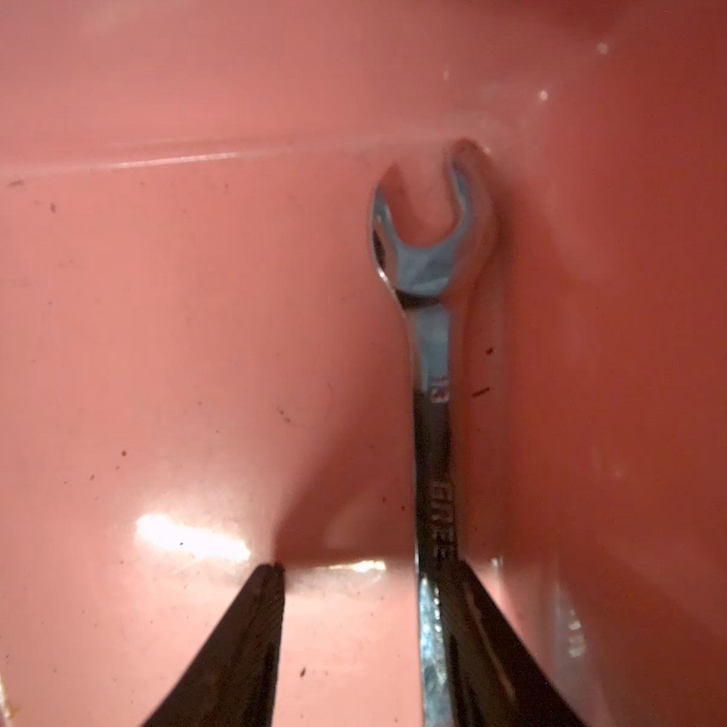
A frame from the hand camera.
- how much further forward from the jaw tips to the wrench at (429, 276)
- 23 mm
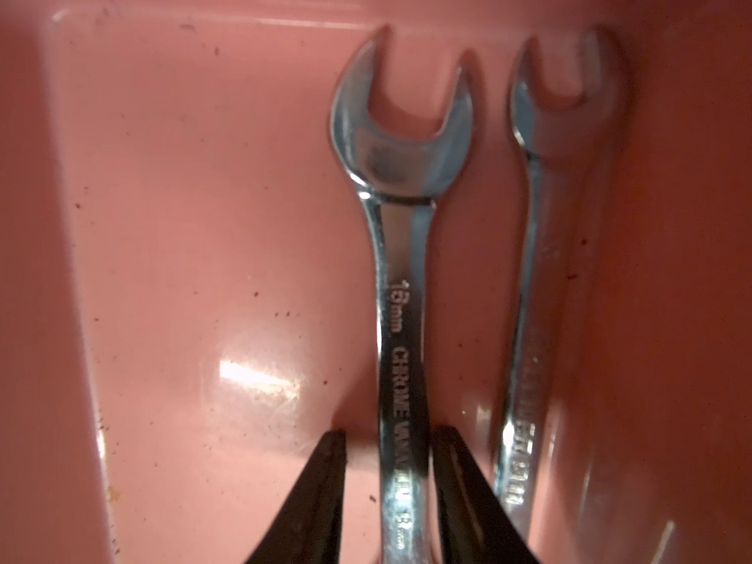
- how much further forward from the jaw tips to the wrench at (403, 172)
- 22 mm
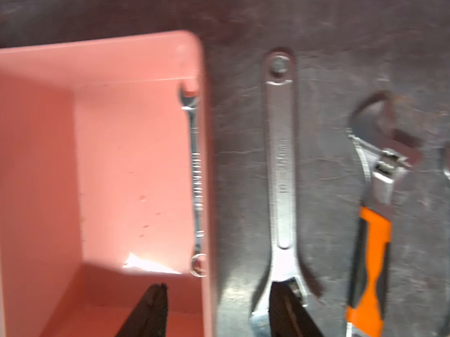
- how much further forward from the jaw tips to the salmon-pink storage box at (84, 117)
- 190 mm
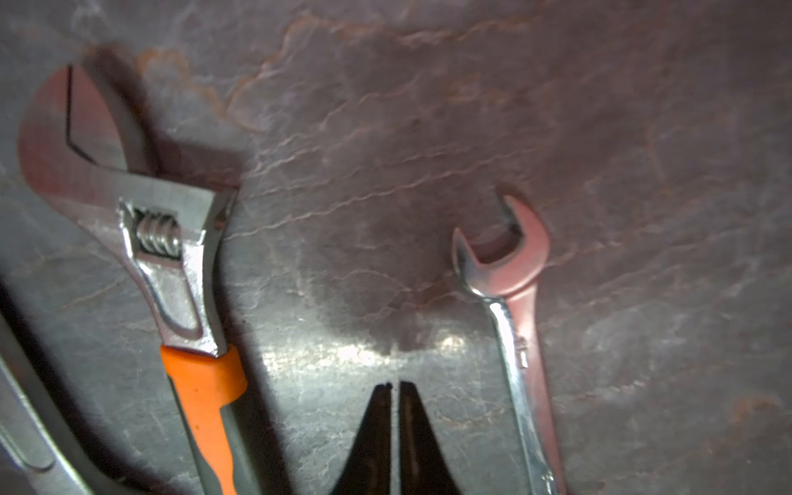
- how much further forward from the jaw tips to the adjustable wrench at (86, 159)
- 21 mm
